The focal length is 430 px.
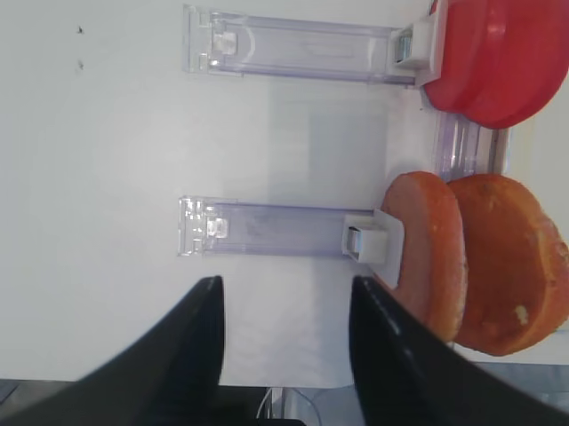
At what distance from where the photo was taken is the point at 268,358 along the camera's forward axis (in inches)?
11.85

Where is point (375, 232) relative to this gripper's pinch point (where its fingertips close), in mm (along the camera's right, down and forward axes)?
(51, -5, 129)

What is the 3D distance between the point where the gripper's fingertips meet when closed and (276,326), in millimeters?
188

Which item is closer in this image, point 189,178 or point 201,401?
point 201,401

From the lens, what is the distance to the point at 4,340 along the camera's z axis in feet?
0.94

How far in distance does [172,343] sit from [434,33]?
8.48 inches

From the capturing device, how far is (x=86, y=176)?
10.83 inches

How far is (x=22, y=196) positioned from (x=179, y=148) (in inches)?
3.97

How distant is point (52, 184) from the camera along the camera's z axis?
27.4 centimetres

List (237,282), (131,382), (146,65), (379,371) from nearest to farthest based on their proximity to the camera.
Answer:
(131,382)
(379,371)
(146,65)
(237,282)

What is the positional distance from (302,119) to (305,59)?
3.7 centimetres

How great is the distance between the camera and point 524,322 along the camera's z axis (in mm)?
211

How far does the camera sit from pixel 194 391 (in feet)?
0.28

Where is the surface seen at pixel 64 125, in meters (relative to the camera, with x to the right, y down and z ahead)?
(-0.136, -0.042, 0.270)

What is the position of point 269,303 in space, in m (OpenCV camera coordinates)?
(-0.011, 0.075, 0.296)

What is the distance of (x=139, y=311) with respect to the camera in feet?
0.95

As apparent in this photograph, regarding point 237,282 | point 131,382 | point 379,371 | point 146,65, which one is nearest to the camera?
point 131,382

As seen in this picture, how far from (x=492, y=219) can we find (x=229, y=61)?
17.7 centimetres

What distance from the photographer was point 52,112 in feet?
0.88

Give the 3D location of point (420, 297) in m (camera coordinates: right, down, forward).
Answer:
(0.064, 0.049, 0.207)

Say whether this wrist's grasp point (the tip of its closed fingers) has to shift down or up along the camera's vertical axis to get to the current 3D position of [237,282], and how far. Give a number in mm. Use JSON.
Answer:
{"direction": "down", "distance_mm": 32}

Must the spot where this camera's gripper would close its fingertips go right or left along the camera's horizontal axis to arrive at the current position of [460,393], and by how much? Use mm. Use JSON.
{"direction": "right", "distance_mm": 25}

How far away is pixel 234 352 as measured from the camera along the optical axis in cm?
29.9

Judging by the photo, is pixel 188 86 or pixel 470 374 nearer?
pixel 470 374

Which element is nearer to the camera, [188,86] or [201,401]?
[201,401]

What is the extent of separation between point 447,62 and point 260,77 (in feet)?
0.36

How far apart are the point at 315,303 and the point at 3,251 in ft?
0.67
